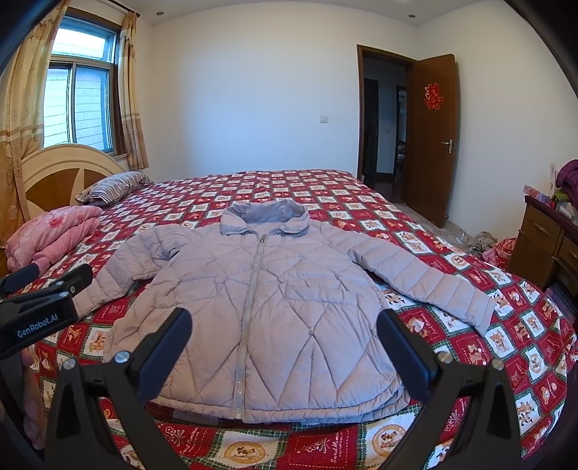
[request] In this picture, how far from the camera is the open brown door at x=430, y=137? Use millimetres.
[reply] Around 1943 millimeters.
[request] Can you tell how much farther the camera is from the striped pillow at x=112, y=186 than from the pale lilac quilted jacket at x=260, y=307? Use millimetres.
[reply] Around 780 millimeters, I think.
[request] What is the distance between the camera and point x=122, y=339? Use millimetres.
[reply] 288 millimeters, roughly.
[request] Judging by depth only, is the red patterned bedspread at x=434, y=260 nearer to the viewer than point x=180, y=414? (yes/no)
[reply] no
